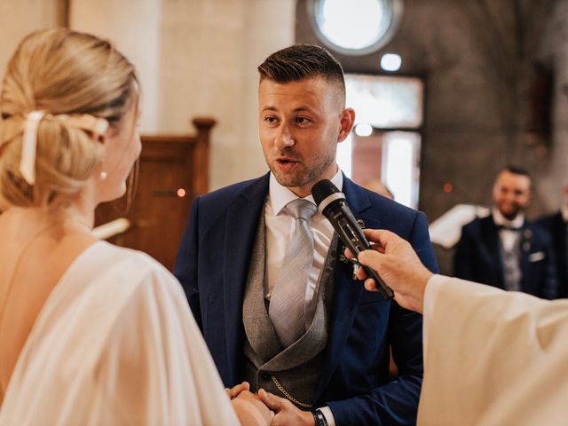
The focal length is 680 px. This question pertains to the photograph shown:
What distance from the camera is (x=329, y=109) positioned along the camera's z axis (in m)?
2.14

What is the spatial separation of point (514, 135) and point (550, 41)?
65.5 inches

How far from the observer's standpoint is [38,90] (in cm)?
127

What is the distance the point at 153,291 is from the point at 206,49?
5.88 meters

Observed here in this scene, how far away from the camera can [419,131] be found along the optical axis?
38.4 ft

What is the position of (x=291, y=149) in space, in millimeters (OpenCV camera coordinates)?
(23, -193, 2078)

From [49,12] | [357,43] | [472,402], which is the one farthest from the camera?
[357,43]

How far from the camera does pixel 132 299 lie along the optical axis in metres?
1.21

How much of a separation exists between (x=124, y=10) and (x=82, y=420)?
5.88 m

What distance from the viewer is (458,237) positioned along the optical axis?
24.4 feet

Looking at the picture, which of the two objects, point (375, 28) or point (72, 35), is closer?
point (72, 35)

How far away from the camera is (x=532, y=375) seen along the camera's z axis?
62.8 inches

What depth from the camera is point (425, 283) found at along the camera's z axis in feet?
6.02

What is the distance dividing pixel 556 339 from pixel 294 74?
3.46ft

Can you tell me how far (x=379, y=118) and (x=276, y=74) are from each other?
960 centimetres

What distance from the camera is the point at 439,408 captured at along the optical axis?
5.55 ft

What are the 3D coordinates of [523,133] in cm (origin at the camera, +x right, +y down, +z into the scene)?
(413, -137, 1179)

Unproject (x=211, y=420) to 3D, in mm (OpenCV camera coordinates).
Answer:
(-136, 389, 1279)

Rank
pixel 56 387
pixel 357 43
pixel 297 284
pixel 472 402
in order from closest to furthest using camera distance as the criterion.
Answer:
1. pixel 56 387
2. pixel 472 402
3. pixel 297 284
4. pixel 357 43

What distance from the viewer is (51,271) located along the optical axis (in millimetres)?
1268

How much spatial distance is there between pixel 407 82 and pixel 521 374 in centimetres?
1050

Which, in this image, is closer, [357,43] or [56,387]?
[56,387]

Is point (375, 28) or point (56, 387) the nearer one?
point (56, 387)
